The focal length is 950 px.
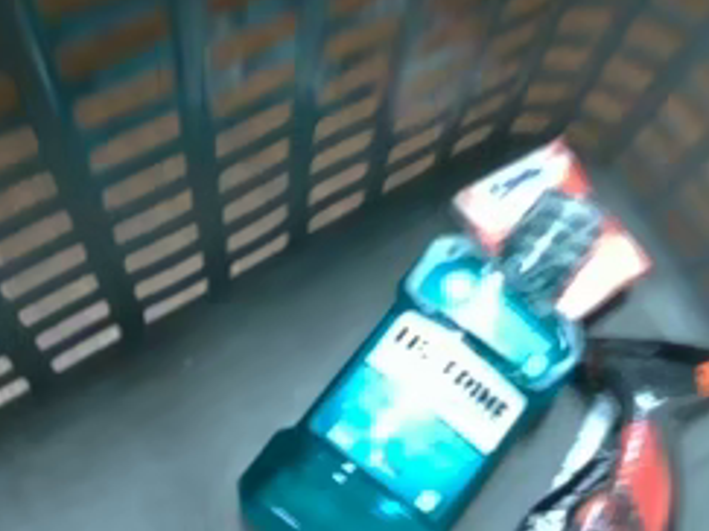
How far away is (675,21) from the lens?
0.340 m

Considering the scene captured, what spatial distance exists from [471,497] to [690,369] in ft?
0.345

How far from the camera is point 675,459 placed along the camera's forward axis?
37.9cm

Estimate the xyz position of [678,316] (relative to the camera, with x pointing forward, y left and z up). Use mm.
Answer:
(408, -145, -23)

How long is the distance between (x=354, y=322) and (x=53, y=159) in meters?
0.176

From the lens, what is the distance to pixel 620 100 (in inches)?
15.16

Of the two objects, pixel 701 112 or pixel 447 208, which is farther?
pixel 447 208

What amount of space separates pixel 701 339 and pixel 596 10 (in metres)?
0.154

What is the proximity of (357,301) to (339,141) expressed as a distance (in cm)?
8.9

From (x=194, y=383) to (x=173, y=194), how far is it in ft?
0.352

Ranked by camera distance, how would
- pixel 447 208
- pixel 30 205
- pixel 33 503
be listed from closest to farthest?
pixel 30 205 → pixel 33 503 → pixel 447 208

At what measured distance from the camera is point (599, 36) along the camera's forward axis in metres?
0.359

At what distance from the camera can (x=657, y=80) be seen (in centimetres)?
36.5

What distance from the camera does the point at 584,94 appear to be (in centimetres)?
39.1

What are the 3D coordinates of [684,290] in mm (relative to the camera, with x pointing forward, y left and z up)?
(411, -148, -11)

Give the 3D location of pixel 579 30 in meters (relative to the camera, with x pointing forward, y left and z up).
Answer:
(0.355, -0.085, 0.089)

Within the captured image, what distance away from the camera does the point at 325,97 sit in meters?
0.298

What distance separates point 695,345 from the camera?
0.381m

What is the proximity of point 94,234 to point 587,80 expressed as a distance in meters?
0.205

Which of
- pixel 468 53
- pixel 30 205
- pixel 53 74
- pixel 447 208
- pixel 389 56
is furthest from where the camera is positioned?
pixel 447 208

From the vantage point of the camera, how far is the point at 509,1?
314 mm

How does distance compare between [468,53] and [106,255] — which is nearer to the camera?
[106,255]

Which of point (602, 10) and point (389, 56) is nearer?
point (389, 56)
